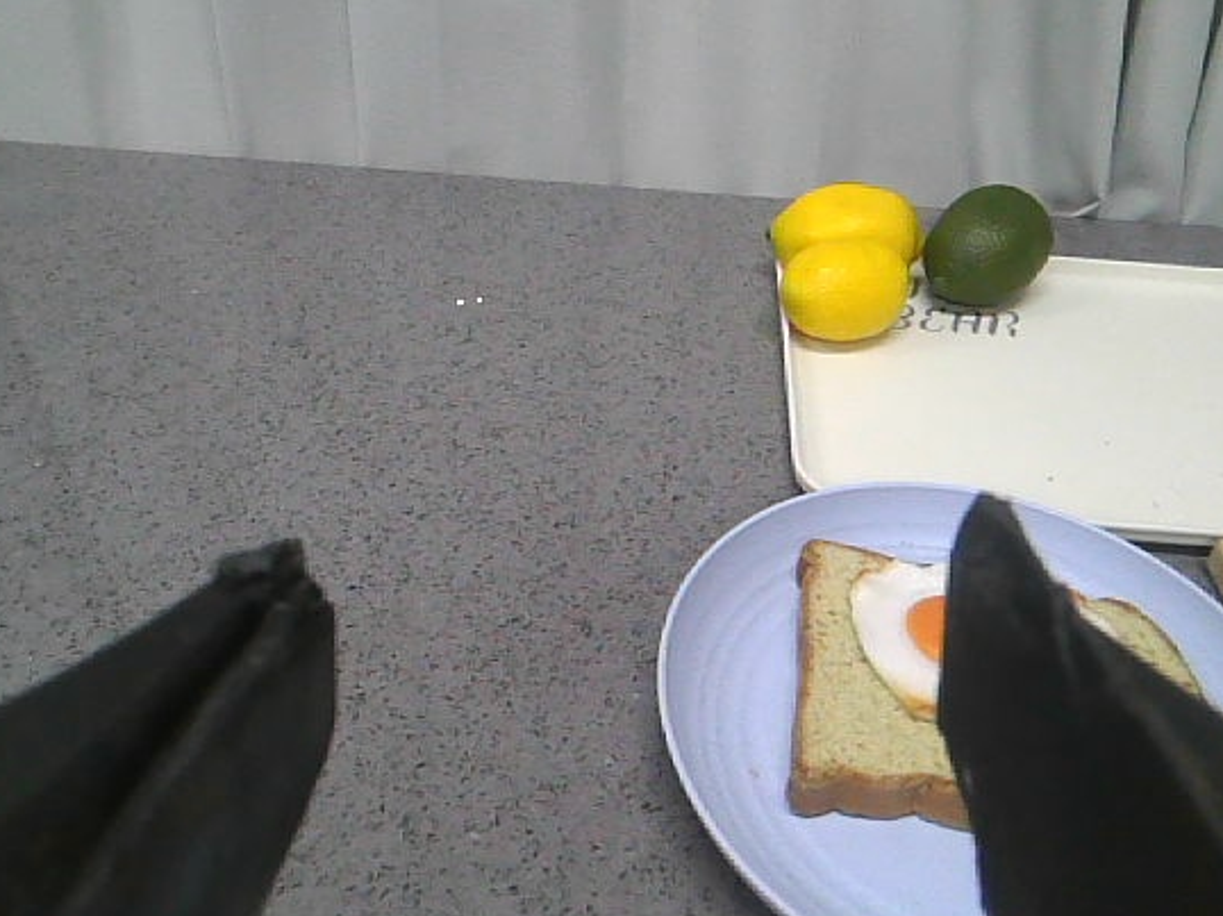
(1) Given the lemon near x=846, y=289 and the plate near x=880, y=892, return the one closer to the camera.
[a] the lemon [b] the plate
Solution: [b] the plate
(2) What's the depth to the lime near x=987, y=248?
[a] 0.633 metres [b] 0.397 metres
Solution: [a] 0.633 metres
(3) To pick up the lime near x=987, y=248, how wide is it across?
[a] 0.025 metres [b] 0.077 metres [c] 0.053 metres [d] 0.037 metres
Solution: [b] 0.077 metres
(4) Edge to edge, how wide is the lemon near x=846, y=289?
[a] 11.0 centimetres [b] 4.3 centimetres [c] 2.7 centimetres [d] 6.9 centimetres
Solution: [d] 6.9 centimetres
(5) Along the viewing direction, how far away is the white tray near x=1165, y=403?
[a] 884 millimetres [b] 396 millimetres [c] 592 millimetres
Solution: [c] 592 millimetres
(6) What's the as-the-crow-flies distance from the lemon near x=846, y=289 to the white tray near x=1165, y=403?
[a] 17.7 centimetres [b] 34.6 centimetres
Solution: [a] 17.7 centimetres
